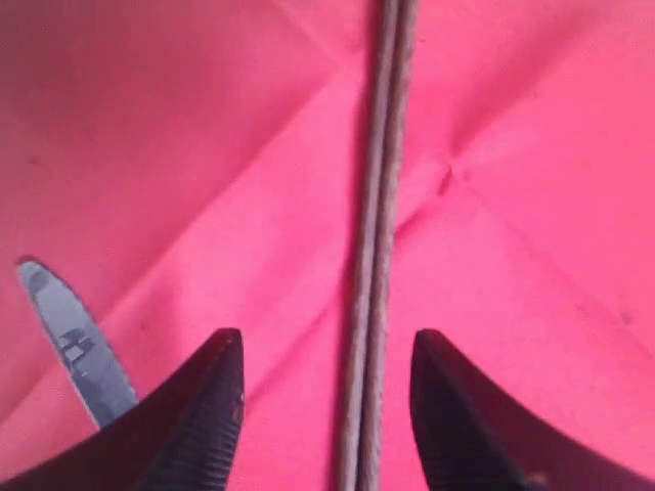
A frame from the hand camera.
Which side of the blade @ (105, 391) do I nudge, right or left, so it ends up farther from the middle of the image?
Right

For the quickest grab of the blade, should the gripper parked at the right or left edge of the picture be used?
Left

